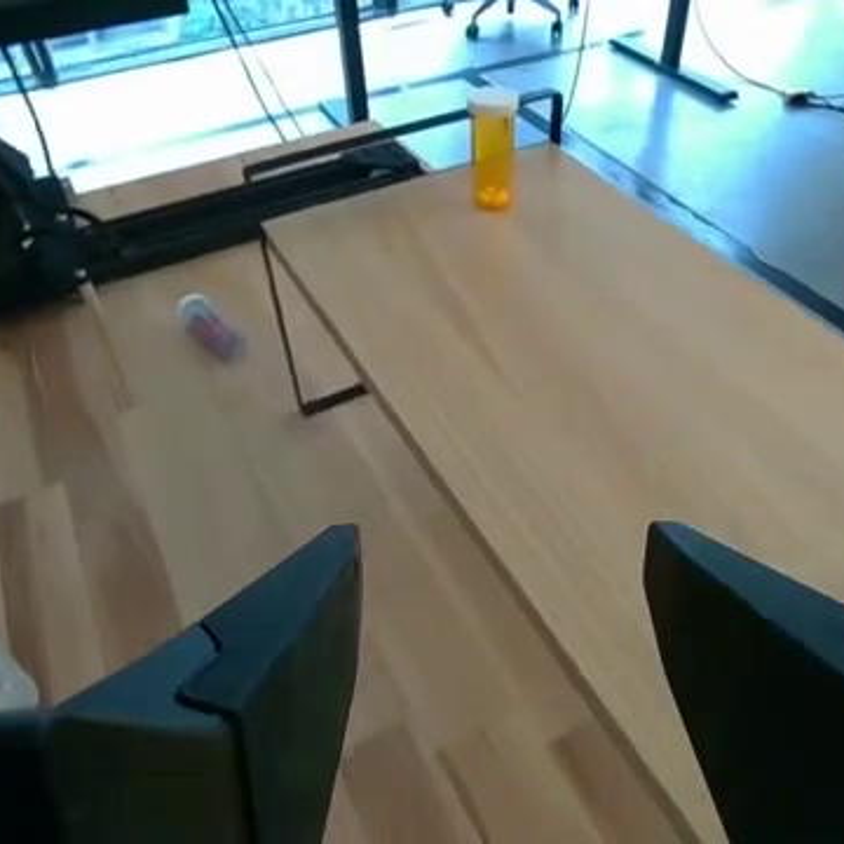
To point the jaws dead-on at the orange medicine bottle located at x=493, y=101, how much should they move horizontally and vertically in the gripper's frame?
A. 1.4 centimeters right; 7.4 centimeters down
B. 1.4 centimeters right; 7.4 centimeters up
B
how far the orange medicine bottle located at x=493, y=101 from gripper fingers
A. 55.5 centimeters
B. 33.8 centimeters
B
